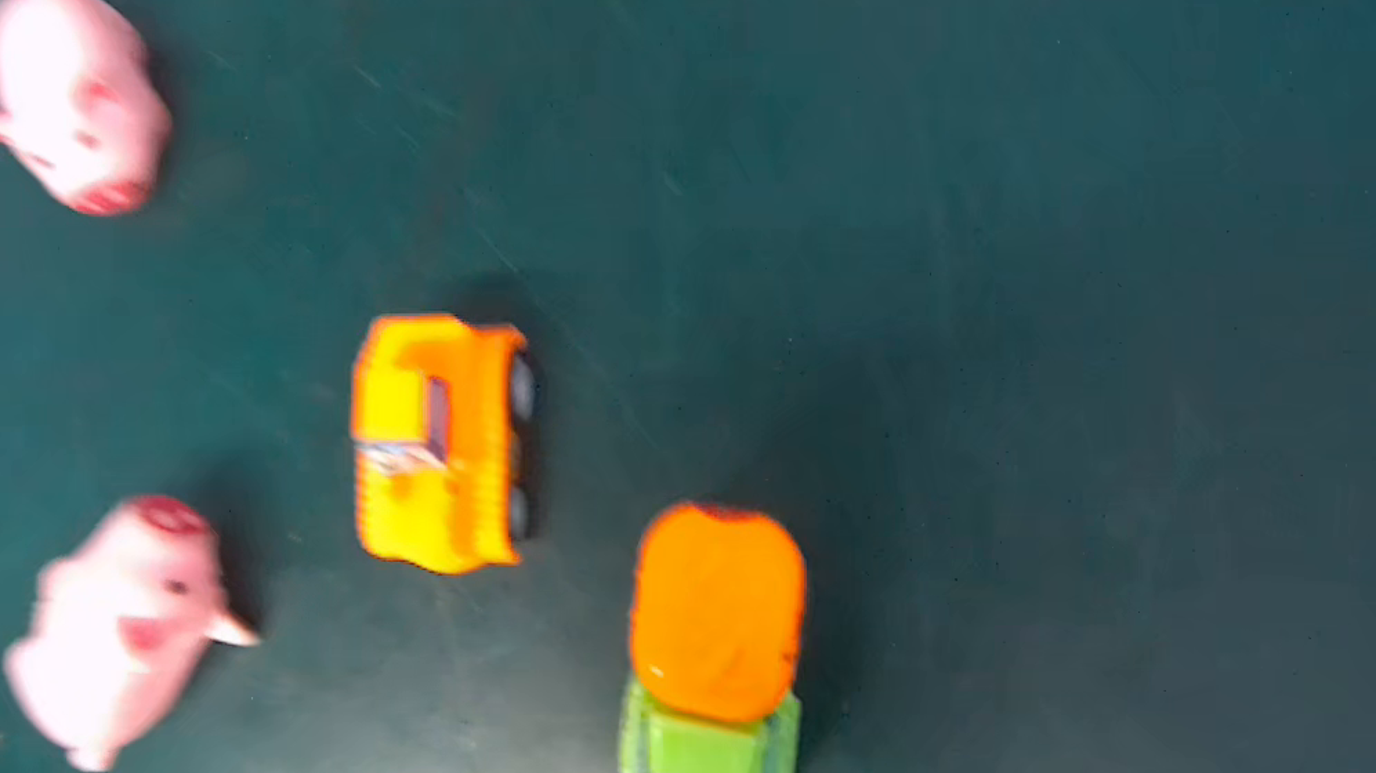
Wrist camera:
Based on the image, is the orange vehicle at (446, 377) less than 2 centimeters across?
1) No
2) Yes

1)

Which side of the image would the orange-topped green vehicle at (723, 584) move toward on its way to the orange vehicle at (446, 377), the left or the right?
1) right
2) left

2)

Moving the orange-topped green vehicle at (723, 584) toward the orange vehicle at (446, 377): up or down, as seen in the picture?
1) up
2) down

1)

